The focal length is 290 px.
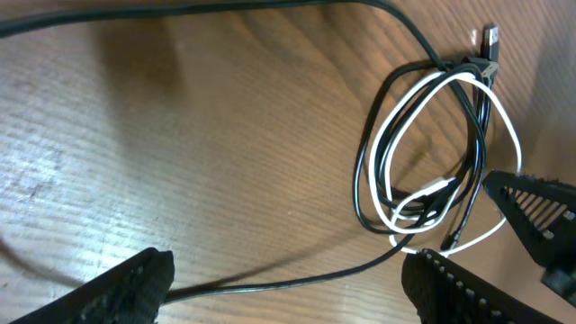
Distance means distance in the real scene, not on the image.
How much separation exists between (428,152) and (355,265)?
0.114 metres

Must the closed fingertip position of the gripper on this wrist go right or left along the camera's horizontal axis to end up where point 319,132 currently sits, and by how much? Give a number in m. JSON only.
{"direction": "right", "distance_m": 0.021}

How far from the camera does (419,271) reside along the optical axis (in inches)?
3.66

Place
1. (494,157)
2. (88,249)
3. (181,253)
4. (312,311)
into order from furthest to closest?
(494,157) → (312,311) → (181,253) → (88,249)

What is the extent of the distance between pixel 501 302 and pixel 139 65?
155mm

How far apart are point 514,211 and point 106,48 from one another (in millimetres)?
313

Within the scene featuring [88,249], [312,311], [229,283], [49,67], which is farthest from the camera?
[312,311]

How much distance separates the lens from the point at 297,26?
0.531 ft

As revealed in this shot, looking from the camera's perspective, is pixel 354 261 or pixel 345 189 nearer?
pixel 345 189

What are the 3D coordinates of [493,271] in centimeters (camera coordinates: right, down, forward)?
(26.7, 14.3, 37.9)

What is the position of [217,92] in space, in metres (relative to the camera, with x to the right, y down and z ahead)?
(-0.038, -0.037, 0.153)

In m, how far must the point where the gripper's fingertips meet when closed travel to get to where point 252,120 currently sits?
0.094

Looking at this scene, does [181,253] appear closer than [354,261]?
Yes

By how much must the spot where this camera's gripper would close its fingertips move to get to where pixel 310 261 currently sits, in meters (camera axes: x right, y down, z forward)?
(0.016, 0.042, 0.127)

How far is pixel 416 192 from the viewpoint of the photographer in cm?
25.2

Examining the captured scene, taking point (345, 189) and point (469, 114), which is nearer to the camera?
point (345, 189)

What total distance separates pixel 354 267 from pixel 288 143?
13.3cm

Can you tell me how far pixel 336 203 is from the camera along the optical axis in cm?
21.6

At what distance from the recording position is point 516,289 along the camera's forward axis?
1.431 feet

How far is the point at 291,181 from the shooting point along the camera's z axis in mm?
192

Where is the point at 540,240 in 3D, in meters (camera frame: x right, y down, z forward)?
(0.200, 0.063, 0.231)

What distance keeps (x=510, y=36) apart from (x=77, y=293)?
327 mm

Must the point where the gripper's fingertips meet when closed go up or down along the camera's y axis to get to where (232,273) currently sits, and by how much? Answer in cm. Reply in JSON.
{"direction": "down", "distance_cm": 4.0}

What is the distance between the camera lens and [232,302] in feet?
0.663

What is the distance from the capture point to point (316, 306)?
242 mm

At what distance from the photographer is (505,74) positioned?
0.851 ft

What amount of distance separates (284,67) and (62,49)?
103mm
